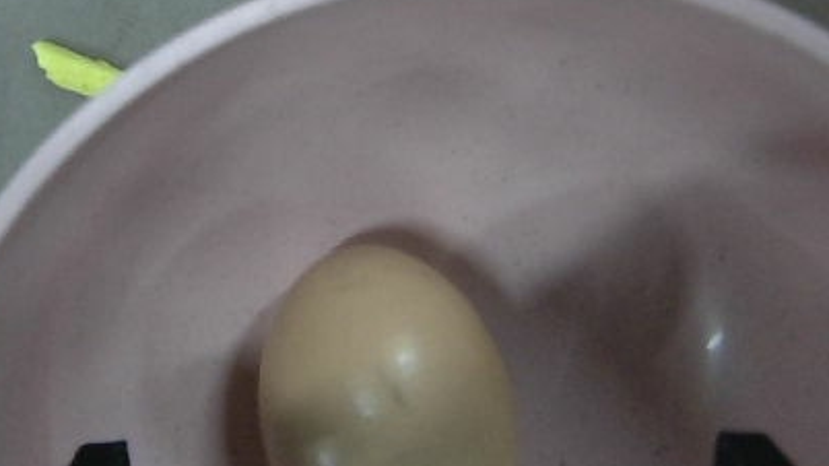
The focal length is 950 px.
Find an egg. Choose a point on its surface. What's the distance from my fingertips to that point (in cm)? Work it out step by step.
Where the fingertips would meet: pixel (415, 463), depth ≈ 16.0 cm
Egg: pixel (388, 438), depth ≈ 15.1 cm
Forward = object depth - fingertip depth = 15.1 - 16.0 = -0.9 cm
Right of the fingertips ≈ -0.5 cm
Down from the fingertips ≈ -0.7 cm
Distance = √(forward² + right² + down²) = √((-0.9)² + (-0.5)² + (-0.7)²) = 1.2 cm
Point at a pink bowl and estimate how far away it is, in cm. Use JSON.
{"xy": [605, 182], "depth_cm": 17.0}
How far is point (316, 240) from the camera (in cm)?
17.6
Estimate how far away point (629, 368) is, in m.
0.178
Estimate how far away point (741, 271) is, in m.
0.161
